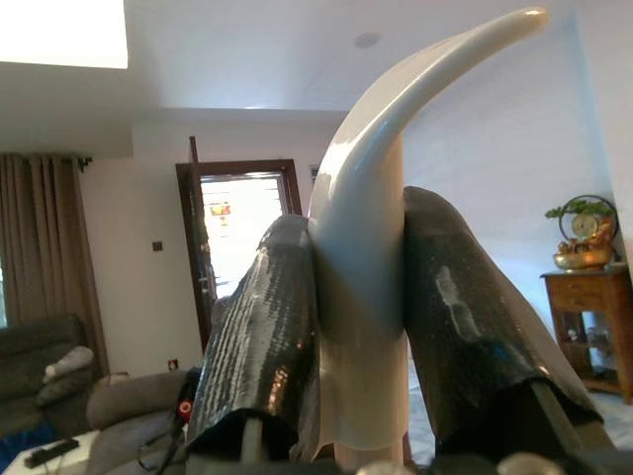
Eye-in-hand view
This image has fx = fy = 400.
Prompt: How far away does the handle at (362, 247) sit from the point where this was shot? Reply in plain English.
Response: The distance from the camera to the handle at (362, 247) is 7.5 centimeters.

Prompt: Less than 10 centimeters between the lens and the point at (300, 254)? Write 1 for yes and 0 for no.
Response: 1

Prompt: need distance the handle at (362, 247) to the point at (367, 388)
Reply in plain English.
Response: A straight line from the handle at (362, 247) to the point at (367, 388) would be 3.6 centimeters long.

